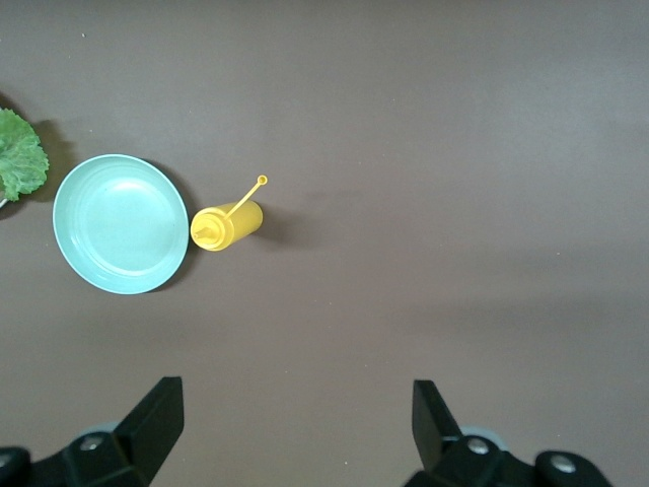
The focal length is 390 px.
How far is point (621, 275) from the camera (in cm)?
53.8
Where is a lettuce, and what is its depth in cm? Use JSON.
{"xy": [20, 153], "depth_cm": 53.4}
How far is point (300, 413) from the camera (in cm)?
60.9
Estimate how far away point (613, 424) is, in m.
0.577
